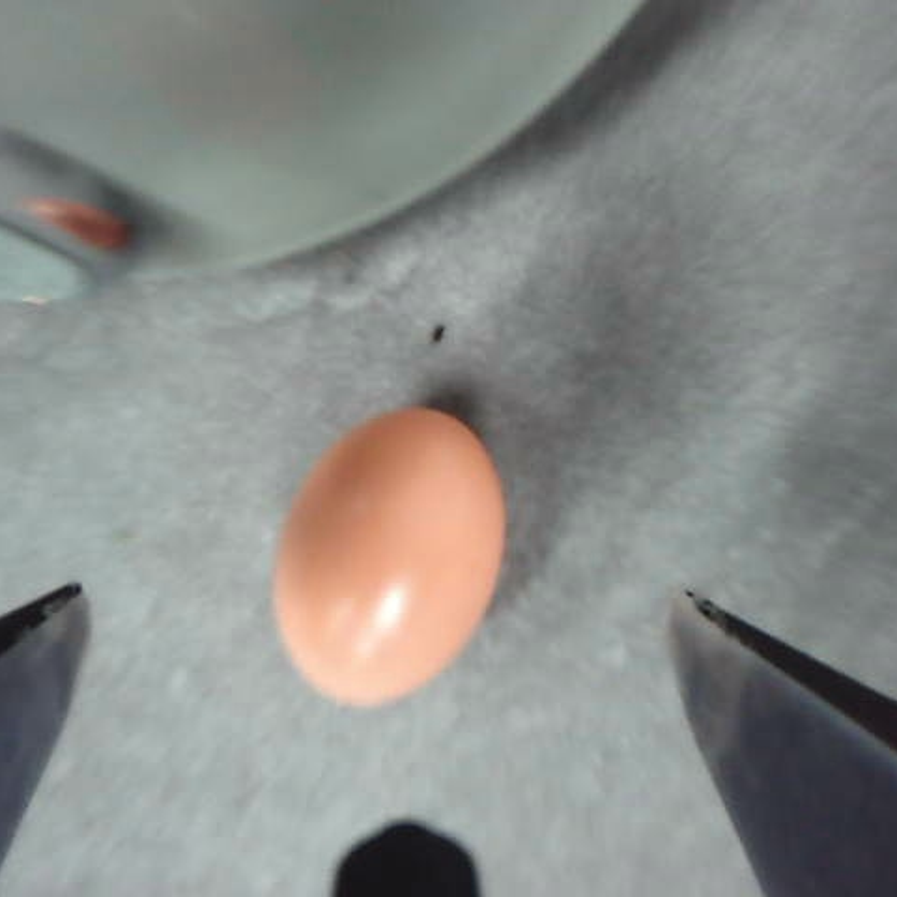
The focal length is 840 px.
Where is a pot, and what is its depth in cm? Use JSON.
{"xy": [344, 114], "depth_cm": 10.9}
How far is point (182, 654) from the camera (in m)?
0.20
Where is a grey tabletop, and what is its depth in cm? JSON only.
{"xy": [757, 339], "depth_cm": 17.1}
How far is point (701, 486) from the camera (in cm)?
17.3
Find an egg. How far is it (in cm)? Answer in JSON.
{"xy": [393, 554], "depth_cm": 14.9}
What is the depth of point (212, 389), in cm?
19.4
